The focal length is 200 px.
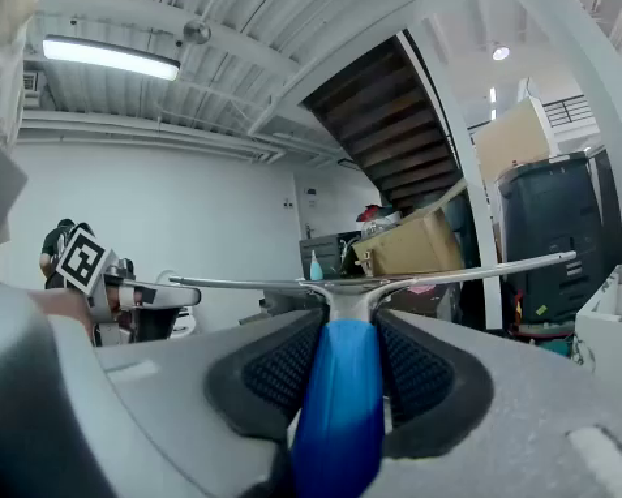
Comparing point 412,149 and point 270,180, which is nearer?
point 412,149

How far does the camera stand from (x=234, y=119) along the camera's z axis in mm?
2242

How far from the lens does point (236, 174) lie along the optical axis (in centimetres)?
275.6

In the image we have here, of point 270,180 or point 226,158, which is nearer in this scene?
point 226,158

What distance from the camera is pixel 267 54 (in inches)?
48.94

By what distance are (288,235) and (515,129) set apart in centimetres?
339.4

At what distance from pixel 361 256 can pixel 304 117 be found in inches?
74.07

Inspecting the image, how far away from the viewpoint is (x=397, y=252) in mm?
1023

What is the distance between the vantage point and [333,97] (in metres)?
1.734

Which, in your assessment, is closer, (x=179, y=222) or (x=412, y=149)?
(x=412, y=149)

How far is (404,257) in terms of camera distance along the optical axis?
0.995m

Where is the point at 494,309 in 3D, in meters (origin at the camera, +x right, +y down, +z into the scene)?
(1.007, 0.395, 0.816)

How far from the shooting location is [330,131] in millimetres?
2176

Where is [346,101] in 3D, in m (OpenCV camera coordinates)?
(0.336, -1.647, 1.798)

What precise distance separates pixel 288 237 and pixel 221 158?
1574 millimetres

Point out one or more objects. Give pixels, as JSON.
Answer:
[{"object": "blue handle", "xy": [340, 411]}, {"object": "long metal blade", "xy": [455, 275]}]

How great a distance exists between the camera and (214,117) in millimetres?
2145

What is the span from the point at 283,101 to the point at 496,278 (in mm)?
2376
